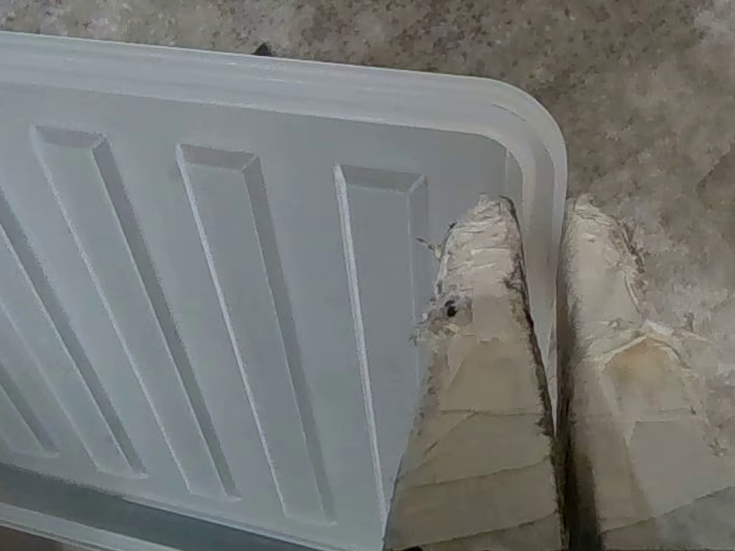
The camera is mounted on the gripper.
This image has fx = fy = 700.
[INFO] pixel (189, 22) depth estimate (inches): 19
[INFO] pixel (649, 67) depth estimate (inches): 17
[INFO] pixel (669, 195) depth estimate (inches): 18
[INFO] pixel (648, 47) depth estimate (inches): 17
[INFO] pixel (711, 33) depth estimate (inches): 17
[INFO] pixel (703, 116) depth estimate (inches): 17
